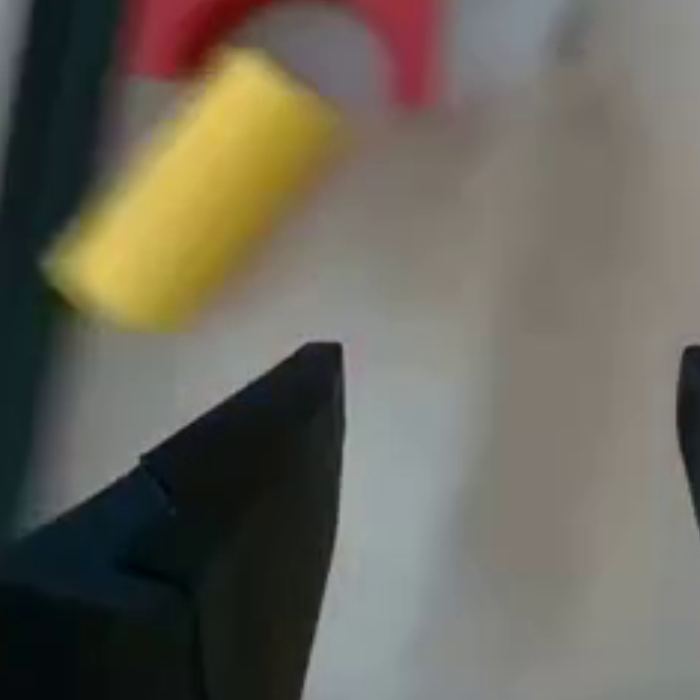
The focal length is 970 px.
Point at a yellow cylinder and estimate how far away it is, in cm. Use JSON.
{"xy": [153, 248], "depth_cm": 19.4}
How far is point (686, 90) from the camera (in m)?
0.220
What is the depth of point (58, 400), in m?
0.220
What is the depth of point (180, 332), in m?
0.221
